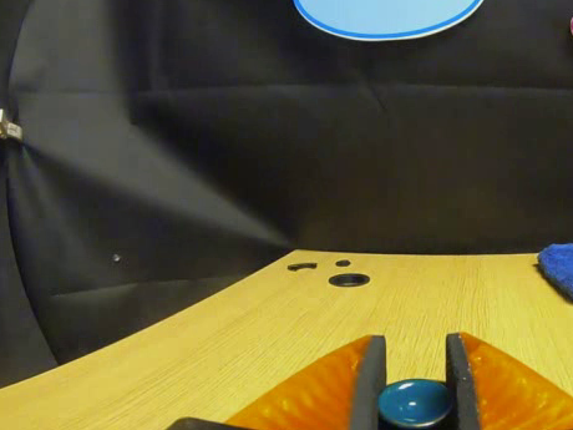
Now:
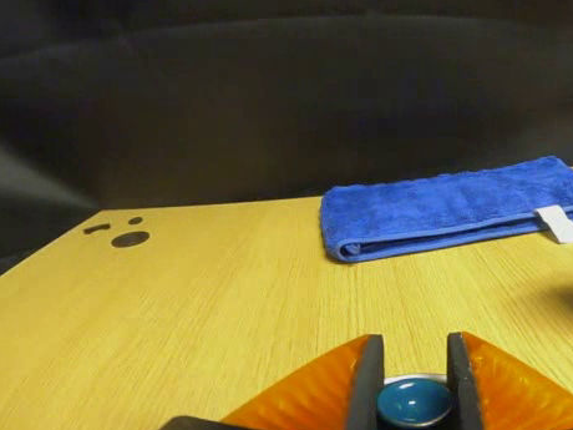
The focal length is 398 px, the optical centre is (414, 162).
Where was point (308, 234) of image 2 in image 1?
[536, 283]
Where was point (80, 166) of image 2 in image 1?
[288, 201]
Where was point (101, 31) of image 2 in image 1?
[337, 75]
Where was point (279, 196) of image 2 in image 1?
[487, 252]
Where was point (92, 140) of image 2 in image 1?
[310, 178]
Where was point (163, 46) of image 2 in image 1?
[406, 99]
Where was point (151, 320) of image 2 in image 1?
[424, 352]
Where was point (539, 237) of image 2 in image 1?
out of view
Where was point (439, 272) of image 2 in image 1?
out of view
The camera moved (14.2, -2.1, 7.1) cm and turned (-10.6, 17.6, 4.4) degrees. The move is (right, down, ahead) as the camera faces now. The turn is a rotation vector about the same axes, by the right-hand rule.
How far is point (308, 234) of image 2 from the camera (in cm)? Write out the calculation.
Match in image 1: (536, 283)
Lens distortion: too large to triangulate
Depth by eye ~ 46.5 cm
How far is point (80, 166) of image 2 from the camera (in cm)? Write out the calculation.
Match in image 1: (288, 201)
Lens distortion: too large to triangulate
Depth by eye ~ 46.6 cm
